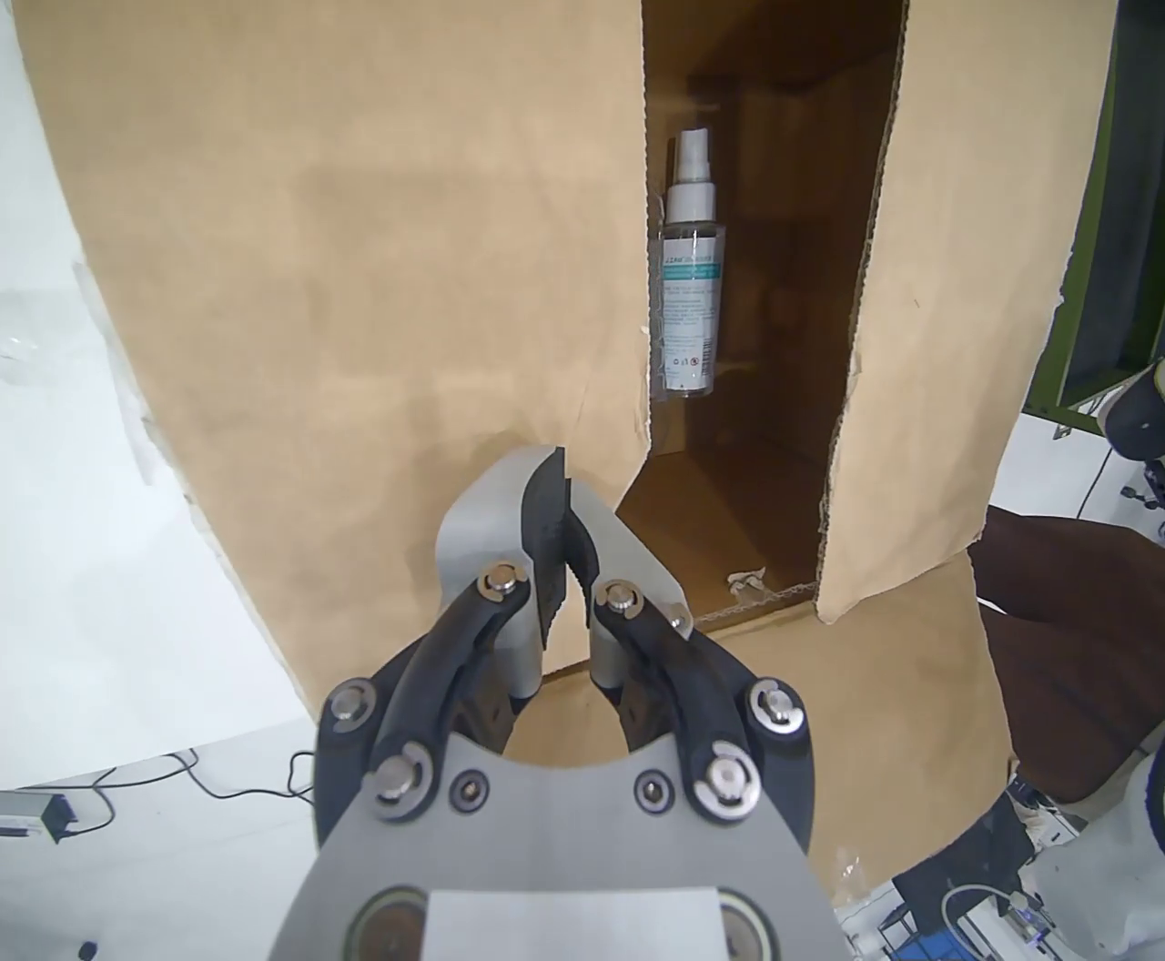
Could a parallel gripper set to 2 cm close around the bottle at (693, 238)?
No
In terms of depth, which comes first from the camera: the bottle at (693, 238) or the cardboard box?
The cardboard box
Tell me the distance between the cardboard box at (366, 235) and the bottle at (693, 238).
Roughly 19.5 cm
What is the real-world size of the bottle at (693, 238) at its longest?
Roughly 14.1 cm
